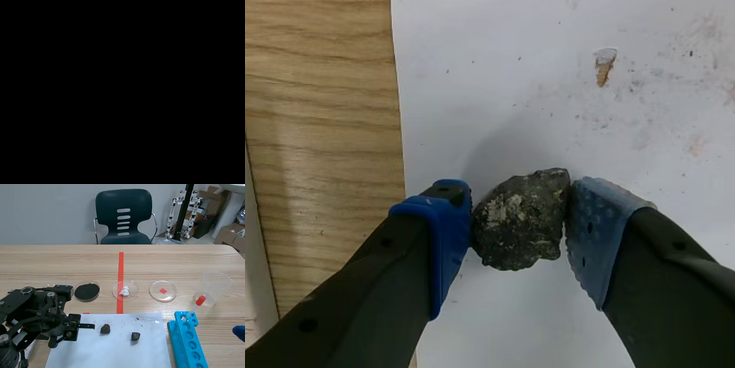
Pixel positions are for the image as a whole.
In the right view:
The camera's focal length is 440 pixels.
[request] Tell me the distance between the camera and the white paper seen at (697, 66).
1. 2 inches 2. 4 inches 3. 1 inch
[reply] 2.
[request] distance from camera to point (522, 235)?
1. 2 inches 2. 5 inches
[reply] 2.
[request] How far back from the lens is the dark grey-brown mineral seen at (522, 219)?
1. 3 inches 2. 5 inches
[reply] 2.
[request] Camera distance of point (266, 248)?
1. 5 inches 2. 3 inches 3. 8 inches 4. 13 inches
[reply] 1.
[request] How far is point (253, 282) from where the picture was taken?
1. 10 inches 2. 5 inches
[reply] 2.
